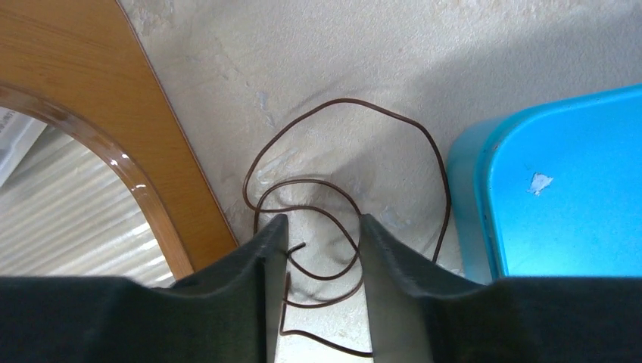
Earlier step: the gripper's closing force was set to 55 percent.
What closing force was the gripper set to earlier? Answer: The gripper's closing force was set to 55 percent.
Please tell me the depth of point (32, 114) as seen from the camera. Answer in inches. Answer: The camera is 4.3in from point (32, 114).
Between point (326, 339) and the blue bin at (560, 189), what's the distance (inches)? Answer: Roughly 5.2in.
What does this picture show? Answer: A thin brown cord lies loosely coiled on a pale surface, with a bright blue container on one side and an orange-brown frame on the other.
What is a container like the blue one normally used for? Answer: Holding or storing things
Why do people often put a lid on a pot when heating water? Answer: A lid keeps the heat in, so the water boils sooner.
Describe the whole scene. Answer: The camera looks down at a light grey surface where a thin, dark brown cord lies in loose loops. A bright blue container is on the right, and an orange-brown panel with a curved opening is on the left. Dark, blurry gripper fingers reach in from the bottom edge.
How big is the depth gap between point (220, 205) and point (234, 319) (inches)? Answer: Estimated 4.5in.
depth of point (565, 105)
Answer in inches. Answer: Looks like 3.5in.
